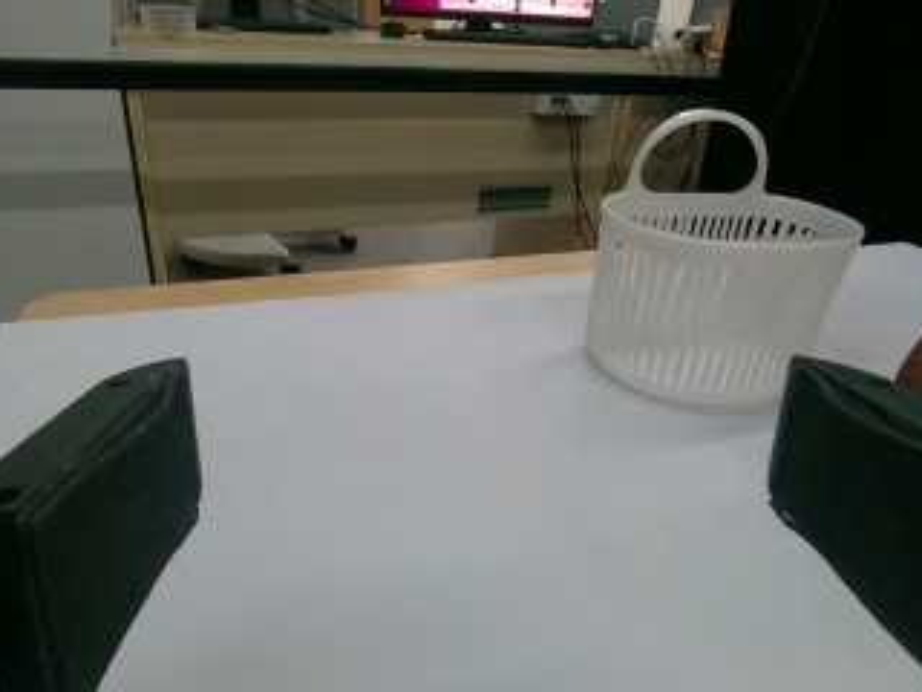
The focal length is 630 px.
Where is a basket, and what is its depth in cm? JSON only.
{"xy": [721, 263], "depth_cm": 29.5}
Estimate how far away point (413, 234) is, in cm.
221.7
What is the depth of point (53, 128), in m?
1.179
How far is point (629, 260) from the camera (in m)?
0.321
